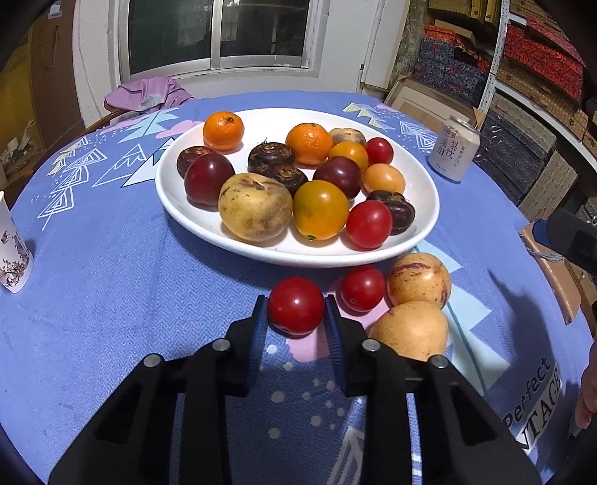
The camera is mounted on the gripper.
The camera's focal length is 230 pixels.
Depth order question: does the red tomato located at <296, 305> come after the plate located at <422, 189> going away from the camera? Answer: No.
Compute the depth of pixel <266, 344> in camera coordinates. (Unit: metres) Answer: Approx. 0.116 metres.
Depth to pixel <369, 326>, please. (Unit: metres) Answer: Approx. 0.128 metres.
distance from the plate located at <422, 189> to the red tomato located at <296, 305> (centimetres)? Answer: Approx. 16.7 centimetres.
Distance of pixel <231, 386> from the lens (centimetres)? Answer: Approx. 6.5 centimetres.
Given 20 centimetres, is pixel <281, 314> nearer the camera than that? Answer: Yes.
